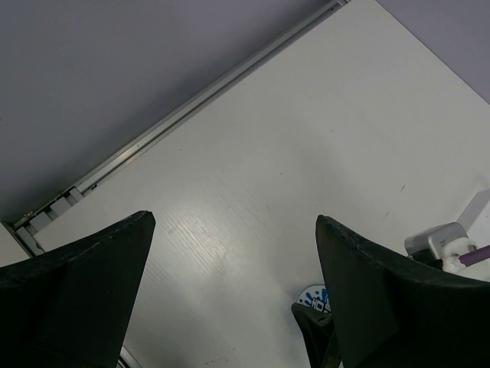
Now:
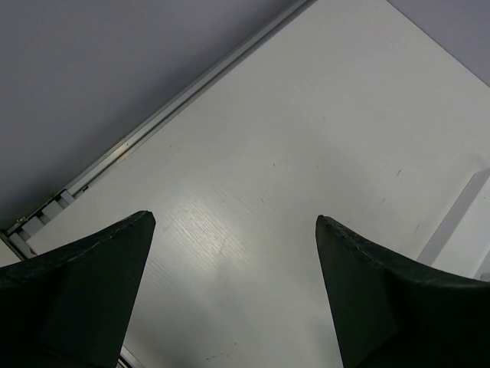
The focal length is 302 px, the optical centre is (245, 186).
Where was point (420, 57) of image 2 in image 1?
[427, 76]
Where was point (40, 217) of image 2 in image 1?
[48, 212]
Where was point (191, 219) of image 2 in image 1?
[196, 223]
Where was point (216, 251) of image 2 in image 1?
[220, 256]
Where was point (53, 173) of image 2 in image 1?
[64, 170]
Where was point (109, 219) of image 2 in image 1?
[115, 218]
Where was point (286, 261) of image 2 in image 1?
[289, 269]
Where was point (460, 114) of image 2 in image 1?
[464, 134]
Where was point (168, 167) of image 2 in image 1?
[176, 170]
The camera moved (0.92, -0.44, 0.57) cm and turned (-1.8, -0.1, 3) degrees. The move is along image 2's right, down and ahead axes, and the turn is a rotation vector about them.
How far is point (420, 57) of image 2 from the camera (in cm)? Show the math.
Same point in image 1: (427, 76)
Lens distortion: small
Corrected for the turn = (427, 76) rotated by (1.8, 0.1, -3) degrees = (424, 55)
Disparity in x = 424 - 420 = 4 px, too small to triangulate
Depth ~ 52.5 cm
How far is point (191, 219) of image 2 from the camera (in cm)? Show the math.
Same point in image 1: (196, 223)
Lens distortion: small
Corrected for the turn = (196, 223) rotated by (1.8, 0.1, -3) degrees = (198, 216)
Disparity in x = 198 - 191 = 7 px, too small to triangulate
Depth ~ 39.6 cm
